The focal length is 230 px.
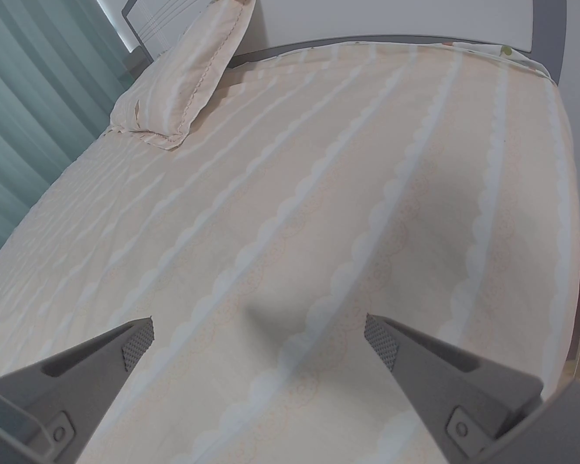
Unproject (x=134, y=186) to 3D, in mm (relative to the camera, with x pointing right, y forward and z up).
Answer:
(-264, 323, 75)

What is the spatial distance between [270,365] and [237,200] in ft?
0.52

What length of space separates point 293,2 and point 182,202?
489 mm

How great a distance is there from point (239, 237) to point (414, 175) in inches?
6.63

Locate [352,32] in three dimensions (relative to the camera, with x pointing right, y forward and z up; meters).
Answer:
(0.144, 0.354, 0.394)

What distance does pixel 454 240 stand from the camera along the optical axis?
0.484 ft

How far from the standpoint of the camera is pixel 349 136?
0.792 ft

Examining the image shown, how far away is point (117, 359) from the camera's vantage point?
0.190 ft

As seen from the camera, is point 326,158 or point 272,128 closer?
point 326,158

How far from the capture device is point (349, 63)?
0.35 m

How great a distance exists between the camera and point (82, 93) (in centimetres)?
84.1

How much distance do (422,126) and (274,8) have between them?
0.46 m

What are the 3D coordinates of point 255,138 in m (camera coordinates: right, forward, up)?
(-0.045, 0.292, 0.128)

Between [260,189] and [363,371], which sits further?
[260,189]

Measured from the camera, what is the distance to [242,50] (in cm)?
52.6

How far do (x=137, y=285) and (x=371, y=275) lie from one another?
22.2 centimetres

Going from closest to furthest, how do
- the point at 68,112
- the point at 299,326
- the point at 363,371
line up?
1. the point at 363,371
2. the point at 299,326
3. the point at 68,112

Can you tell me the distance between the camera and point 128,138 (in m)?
0.50

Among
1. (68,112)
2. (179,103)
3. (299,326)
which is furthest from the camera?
(68,112)

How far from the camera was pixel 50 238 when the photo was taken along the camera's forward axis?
34.7cm

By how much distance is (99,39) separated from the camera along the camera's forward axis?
751 mm

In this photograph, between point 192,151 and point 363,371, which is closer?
point 363,371
